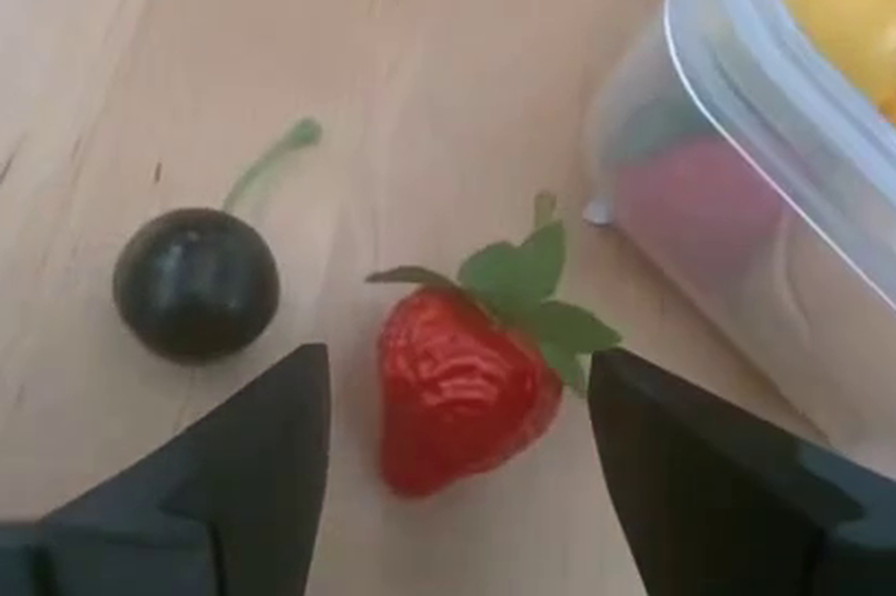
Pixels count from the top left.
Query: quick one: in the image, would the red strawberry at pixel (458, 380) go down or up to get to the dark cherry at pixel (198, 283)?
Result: Up
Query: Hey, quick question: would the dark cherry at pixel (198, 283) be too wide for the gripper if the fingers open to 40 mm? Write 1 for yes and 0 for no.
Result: 0
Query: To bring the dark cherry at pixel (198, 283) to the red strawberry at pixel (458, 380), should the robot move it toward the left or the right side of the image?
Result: Right
